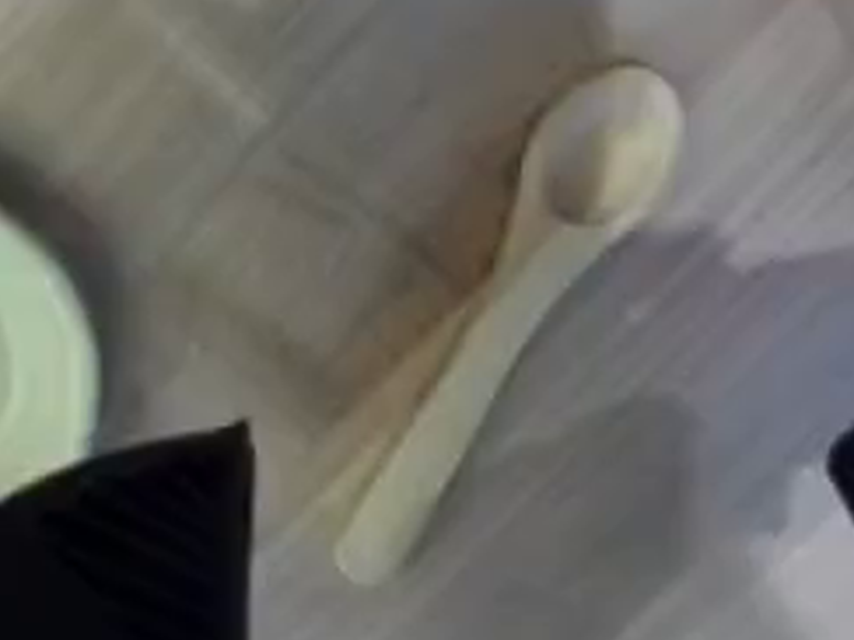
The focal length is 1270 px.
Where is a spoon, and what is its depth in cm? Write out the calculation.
Pixel: (607, 131)
Edges: (391, 575), (643, 71)
Apparent size = √((643 − 391)² + (575 − 71)²) = 563 px
Actual size ≈ 10.7 cm
Depth = focal length × actual size ÷ apparent size = 1270 × 10.7 ÷ 563 = 24.1 cm
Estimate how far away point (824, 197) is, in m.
0.24
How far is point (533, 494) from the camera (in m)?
0.26
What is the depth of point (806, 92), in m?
0.23
